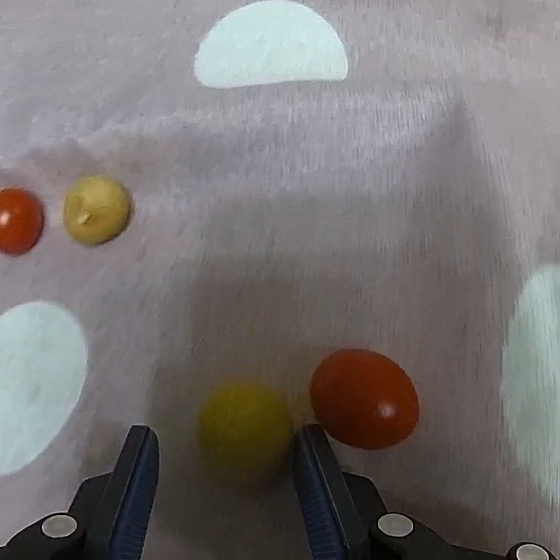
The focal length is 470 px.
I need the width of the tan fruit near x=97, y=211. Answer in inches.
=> About 1.1 inches.
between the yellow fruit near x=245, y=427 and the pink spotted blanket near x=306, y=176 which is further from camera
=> The pink spotted blanket.
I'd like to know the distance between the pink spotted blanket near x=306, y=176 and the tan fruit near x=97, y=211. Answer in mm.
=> About 79 millimetres.
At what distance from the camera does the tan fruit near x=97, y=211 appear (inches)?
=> About 6.7 inches.
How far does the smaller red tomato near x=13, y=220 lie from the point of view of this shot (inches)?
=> About 7.2 inches.
